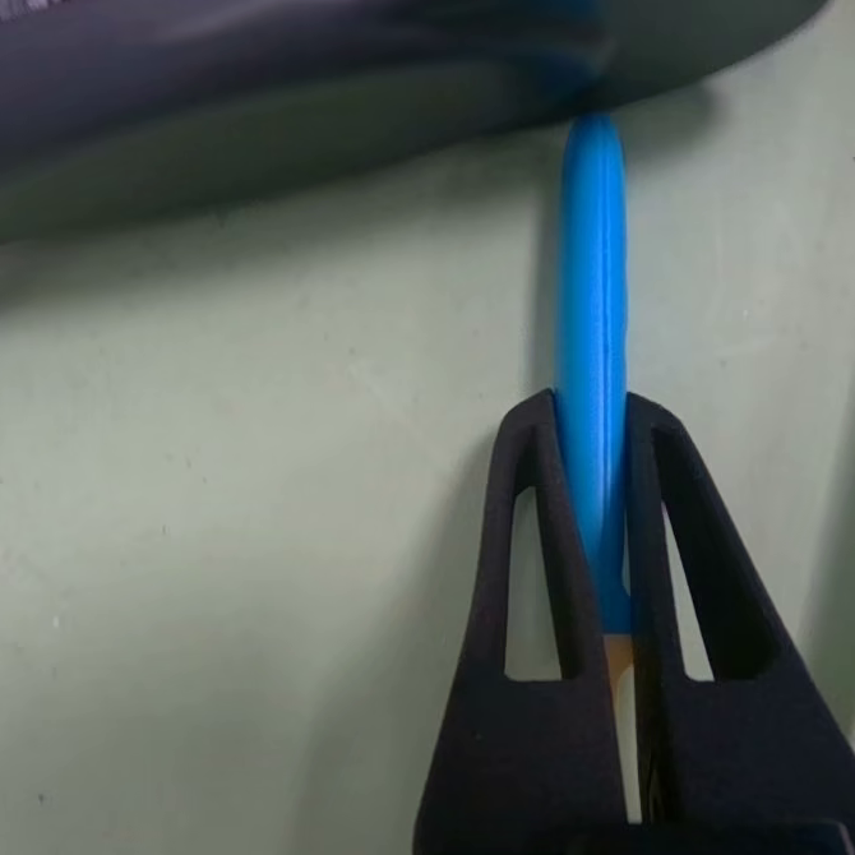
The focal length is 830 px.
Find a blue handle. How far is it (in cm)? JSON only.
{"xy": [592, 287], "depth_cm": 12.5}
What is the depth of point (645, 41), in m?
0.126
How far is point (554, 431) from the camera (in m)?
0.118
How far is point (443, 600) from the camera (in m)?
0.141
